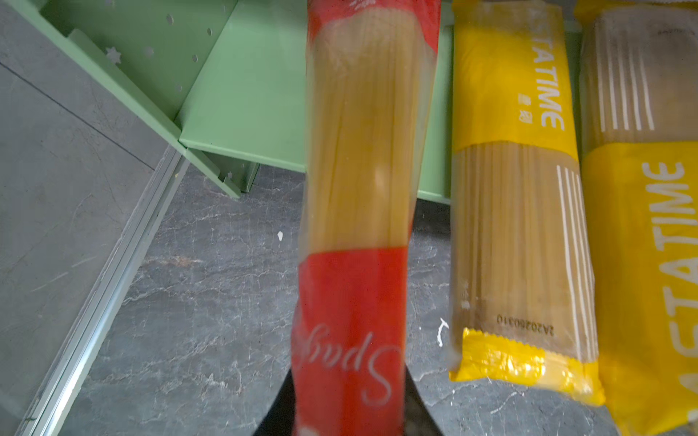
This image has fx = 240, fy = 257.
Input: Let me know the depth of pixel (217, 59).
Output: Estimated at 21.4 cm.
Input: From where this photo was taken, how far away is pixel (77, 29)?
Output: That's 12.1 cm.
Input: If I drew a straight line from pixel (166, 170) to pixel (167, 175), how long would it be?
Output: The distance is about 1.5 cm.
